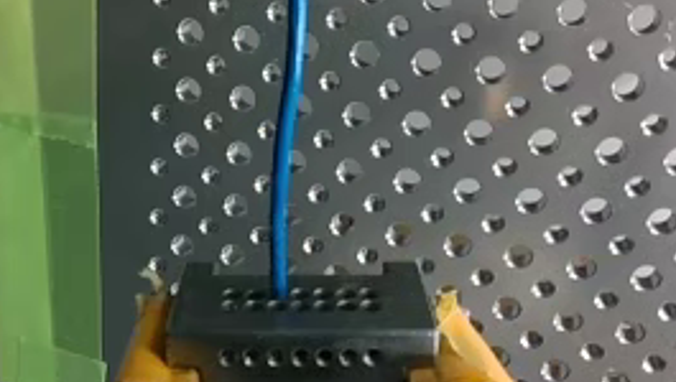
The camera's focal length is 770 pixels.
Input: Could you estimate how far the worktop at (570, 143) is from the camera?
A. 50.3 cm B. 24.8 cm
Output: B. 24.8 cm
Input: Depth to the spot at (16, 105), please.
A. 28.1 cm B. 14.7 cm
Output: A. 28.1 cm
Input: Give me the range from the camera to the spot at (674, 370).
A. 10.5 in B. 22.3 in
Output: A. 10.5 in
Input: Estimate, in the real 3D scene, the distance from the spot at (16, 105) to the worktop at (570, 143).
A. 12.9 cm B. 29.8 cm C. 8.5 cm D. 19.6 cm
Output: D. 19.6 cm
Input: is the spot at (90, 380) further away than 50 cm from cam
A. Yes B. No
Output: B. No
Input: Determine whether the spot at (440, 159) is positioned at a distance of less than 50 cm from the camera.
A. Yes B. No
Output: A. Yes
